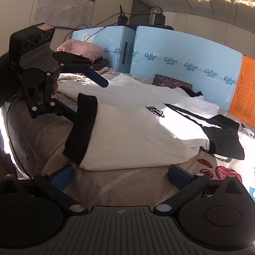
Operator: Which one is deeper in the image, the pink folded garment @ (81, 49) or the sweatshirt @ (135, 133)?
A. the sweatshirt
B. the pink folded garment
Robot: B. the pink folded garment
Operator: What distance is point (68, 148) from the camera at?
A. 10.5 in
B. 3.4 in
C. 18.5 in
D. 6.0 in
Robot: D. 6.0 in
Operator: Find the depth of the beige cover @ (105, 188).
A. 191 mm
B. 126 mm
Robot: B. 126 mm
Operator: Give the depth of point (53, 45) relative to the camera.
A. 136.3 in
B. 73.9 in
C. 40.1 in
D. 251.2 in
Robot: B. 73.9 in
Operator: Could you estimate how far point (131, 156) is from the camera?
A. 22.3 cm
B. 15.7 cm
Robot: B. 15.7 cm
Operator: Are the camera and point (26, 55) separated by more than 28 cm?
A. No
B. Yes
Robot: A. No
